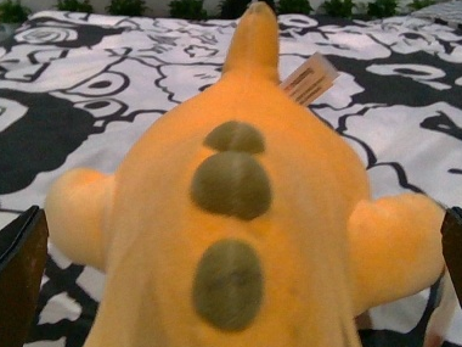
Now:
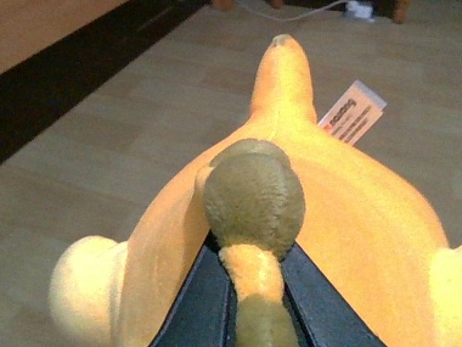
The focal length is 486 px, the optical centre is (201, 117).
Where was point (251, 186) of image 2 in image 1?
moved
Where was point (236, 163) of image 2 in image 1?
moved
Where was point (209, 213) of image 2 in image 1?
moved
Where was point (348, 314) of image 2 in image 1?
on the gripper
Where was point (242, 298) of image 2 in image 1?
moved
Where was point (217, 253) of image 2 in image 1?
on the gripper
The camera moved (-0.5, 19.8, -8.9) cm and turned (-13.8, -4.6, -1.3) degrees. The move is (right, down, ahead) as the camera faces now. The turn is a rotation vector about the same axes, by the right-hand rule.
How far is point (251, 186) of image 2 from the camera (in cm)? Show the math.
Match in image 1: it moved, so can't triangulate
Estimated depth ≈ 8.3 cm
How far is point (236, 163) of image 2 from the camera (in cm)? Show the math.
Match in image 1: it moved, so can't triangulate
Estimated depth ≈ 8.4 cm
